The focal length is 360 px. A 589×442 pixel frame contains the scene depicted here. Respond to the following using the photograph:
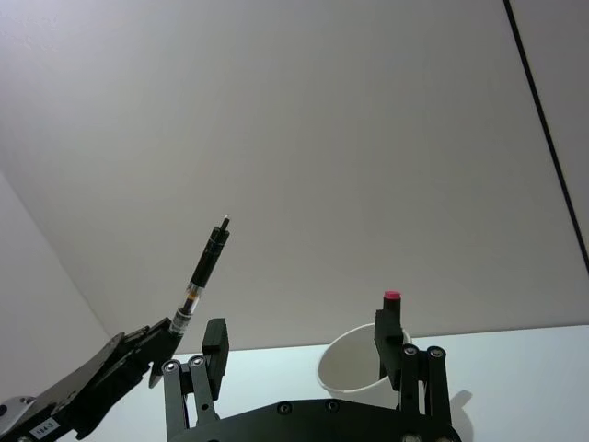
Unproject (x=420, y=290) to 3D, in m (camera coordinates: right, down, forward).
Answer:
(0.165, 0.090, 0.468)

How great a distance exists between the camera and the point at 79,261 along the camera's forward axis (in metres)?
0.814

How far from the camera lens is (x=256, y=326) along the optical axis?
0.642 meters

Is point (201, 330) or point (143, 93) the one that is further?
point (201, 330)

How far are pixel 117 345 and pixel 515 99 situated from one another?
0.401 m

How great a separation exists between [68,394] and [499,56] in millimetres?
445

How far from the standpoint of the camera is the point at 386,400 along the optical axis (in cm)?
27.2

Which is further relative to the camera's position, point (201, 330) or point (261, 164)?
point (201, 330)

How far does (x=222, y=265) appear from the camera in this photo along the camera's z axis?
0.609m

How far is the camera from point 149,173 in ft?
1.909

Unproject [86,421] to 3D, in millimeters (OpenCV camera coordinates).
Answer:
(-149, 144, 259)

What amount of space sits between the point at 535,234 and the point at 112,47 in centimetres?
57.6

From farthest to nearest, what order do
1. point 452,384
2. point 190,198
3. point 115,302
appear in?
point 115,302, point 190,198, point 452,384

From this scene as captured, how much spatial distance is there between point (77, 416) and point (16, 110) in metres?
0.631

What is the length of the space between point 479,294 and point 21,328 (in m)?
0.808

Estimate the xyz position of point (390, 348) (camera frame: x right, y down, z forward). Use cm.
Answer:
(4.1, 5.3, 14.9)

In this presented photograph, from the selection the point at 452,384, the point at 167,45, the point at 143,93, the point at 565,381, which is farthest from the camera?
the point at 143,93

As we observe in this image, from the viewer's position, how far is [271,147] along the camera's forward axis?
467mm

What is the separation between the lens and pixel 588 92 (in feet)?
0.997

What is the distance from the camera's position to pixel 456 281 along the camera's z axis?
0.439m

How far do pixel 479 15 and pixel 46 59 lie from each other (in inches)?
23.72

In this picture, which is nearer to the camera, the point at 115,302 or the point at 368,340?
the point at 368,340

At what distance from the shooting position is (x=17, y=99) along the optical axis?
0.638 metres
